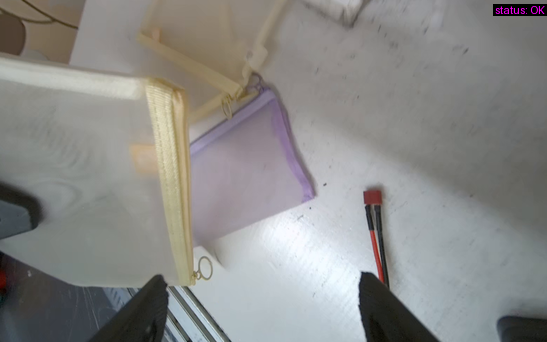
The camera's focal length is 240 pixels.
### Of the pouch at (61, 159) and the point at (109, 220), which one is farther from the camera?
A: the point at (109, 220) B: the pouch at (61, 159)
A: the point at (109, 220)

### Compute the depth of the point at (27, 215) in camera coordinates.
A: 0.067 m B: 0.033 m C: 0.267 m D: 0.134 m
D: 0.134 m

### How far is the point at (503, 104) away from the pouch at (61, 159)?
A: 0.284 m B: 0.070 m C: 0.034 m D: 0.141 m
A: 0.284 m

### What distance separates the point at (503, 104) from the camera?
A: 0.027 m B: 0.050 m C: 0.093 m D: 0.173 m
D: 0.173 m

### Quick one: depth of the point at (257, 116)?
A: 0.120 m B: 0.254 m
B: 0.254 m

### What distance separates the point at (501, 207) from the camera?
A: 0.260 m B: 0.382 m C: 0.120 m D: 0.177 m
D: 0.177 m

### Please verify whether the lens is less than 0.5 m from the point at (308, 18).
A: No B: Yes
B: Yes

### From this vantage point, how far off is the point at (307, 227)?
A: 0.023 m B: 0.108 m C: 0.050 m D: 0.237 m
D: 0.237 m

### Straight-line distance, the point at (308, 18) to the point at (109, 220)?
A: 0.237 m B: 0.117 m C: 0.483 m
A: 0.237 m

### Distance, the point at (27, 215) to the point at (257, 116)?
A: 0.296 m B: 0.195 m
B: 0.195 m

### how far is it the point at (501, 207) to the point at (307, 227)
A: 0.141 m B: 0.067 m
A: 0.141 m

